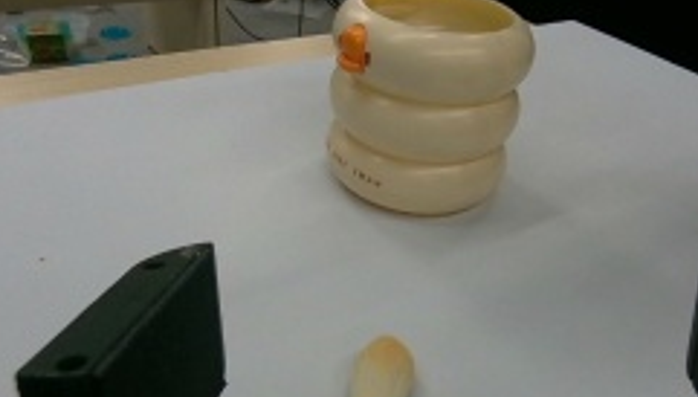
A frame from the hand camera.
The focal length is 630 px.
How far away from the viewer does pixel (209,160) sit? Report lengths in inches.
14.8 in from the camera.
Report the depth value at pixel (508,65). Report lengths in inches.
11.7 in.
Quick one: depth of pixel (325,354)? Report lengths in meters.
0.255 m from the camera.
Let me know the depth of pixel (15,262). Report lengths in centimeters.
Roughly 28.9 cm.
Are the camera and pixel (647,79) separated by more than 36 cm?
Yep
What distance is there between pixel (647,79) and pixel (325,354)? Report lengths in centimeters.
Around 45.0 cm, point to point.
